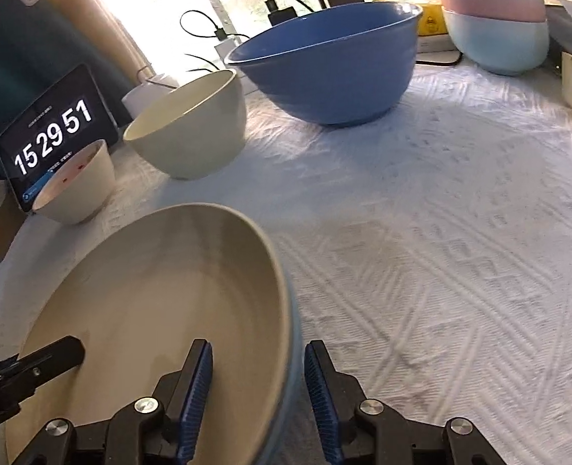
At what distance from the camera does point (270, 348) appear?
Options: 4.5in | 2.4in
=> 4.5in
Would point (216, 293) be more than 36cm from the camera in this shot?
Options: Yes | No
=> No
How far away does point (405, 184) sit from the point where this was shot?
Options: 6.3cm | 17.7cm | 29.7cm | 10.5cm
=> 17.7cm
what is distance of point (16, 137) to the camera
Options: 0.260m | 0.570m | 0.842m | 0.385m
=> 0.385m
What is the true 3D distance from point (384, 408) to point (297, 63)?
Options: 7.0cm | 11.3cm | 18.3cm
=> 18.3cm
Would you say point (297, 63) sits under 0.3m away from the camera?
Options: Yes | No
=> Yes
